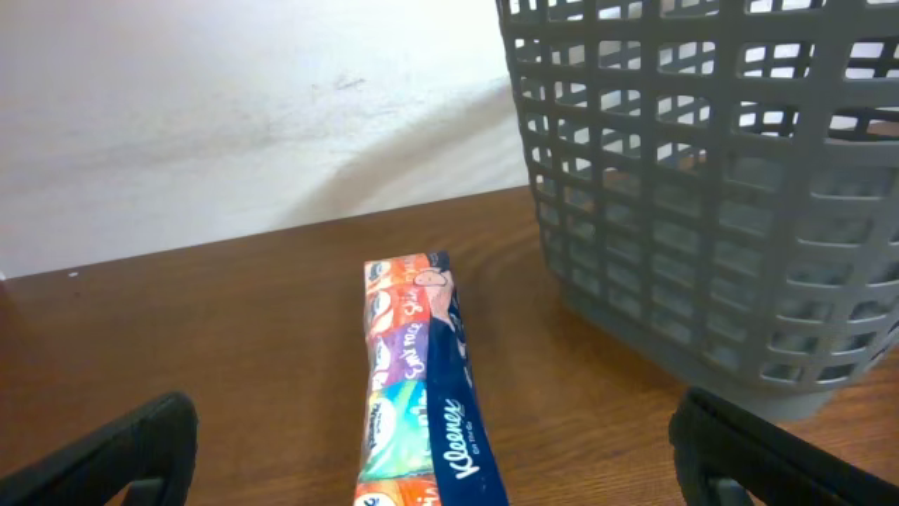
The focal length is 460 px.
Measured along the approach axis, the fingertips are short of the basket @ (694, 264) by 14.5 centimetres.
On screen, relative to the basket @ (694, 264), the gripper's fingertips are lower.
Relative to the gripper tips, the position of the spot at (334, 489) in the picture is lower.
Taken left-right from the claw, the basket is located 13.1 centimetres right.
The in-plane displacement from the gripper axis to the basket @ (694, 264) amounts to 13.1 centimetres right and 4.0 centimetres down.
